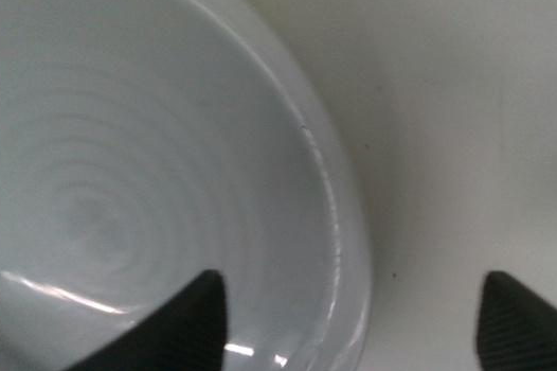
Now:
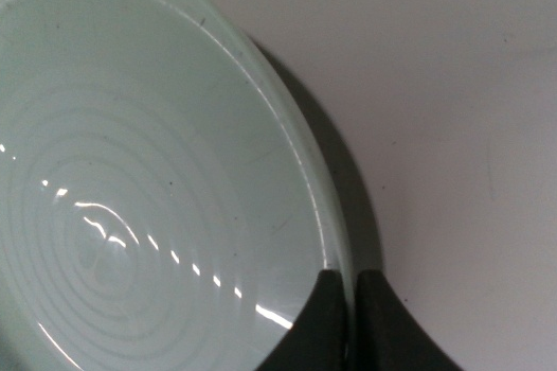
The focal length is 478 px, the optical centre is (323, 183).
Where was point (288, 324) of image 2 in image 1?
on the gripper
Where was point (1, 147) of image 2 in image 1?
out of view
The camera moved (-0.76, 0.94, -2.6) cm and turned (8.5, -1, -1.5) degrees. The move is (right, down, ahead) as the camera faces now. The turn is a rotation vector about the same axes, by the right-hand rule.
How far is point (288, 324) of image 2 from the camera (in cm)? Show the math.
Match in image 1: it moves with the camera, so can't triangulate
Depth ≈ 9.0 cm
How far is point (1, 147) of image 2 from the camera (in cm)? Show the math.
Match in image 1: out of view, so can't triangulate
Depth ≈ 18.5 cm
